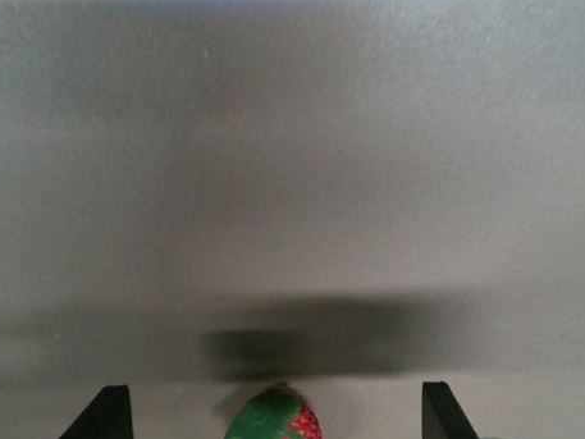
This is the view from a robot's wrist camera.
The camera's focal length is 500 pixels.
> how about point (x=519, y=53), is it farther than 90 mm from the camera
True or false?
true
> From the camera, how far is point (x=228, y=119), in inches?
I'd estimate 5.7 in.
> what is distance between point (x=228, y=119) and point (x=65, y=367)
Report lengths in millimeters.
About 108 mm apart.
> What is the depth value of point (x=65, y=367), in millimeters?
179 mm or so.
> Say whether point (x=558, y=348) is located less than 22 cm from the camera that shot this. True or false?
true
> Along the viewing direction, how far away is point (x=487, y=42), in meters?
Depth: 0.136 m.
